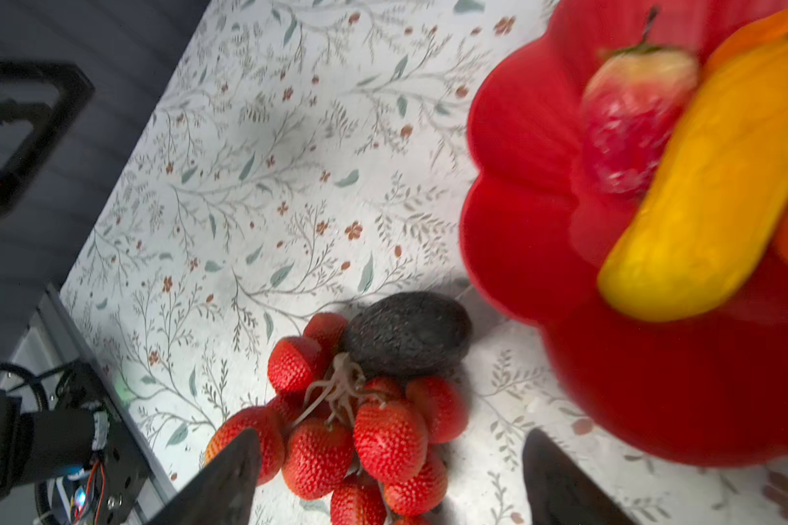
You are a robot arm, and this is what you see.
the strawberry near column 391, row 435 est. width: 3.6 centimeters
distance between the red flower-shaped fruit bowl near column 743, row 385 and the yellow oblong fruit near column 685, row 255: 5.8 centimeters
